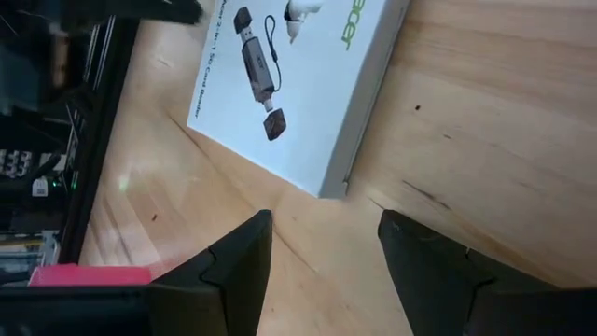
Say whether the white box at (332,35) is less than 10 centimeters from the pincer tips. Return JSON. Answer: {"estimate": true}
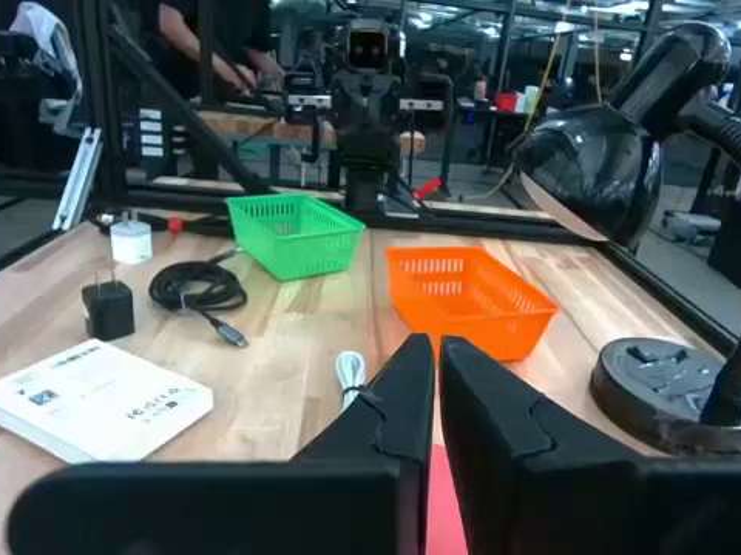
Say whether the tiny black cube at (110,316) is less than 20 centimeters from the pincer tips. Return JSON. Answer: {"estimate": false}
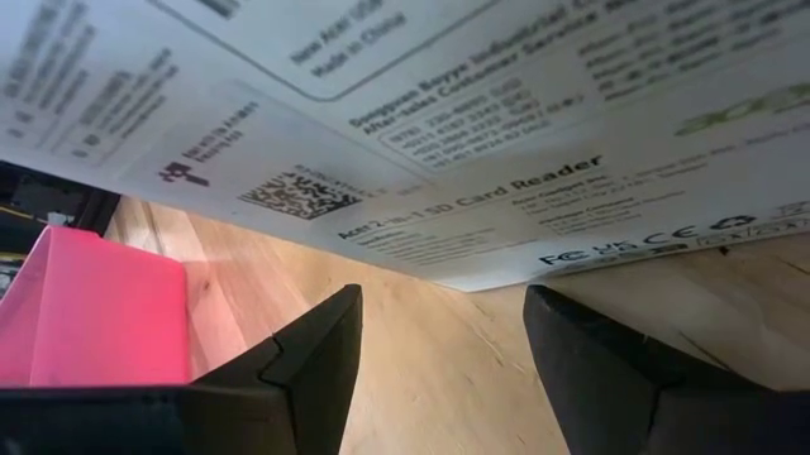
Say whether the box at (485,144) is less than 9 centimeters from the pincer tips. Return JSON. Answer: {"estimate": true}
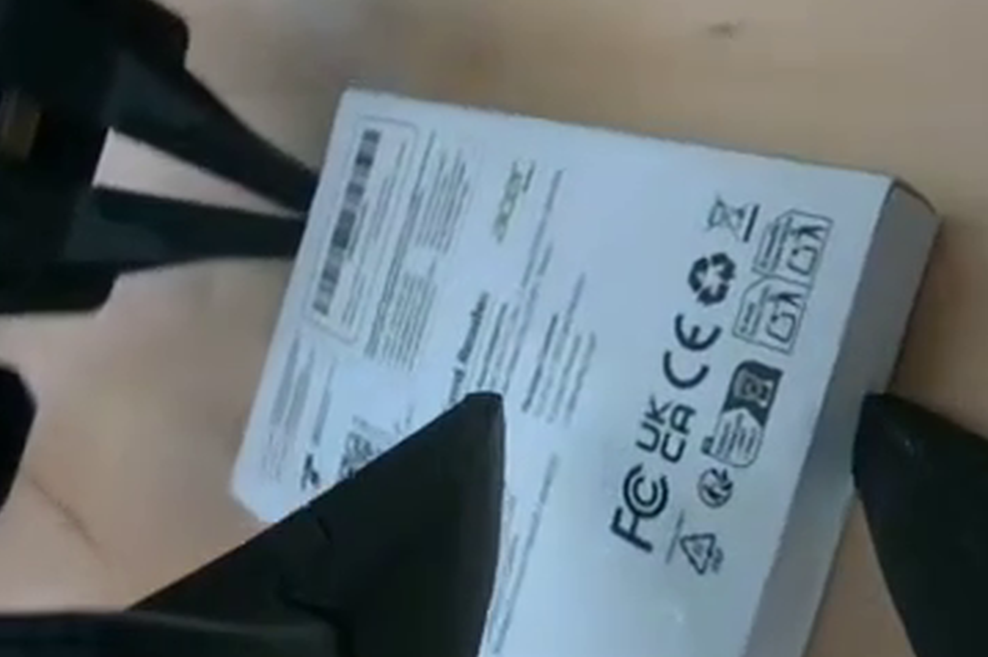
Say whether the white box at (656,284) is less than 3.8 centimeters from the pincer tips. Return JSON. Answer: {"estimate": true}
